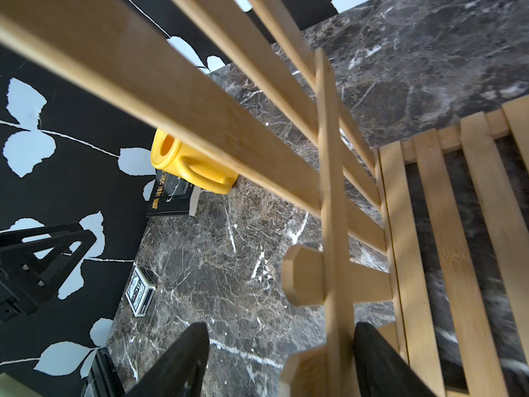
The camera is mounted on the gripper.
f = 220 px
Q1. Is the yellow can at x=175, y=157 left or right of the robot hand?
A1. Should be left.

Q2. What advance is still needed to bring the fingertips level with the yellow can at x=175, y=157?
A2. Roughly 25 cm ahead of the tips.

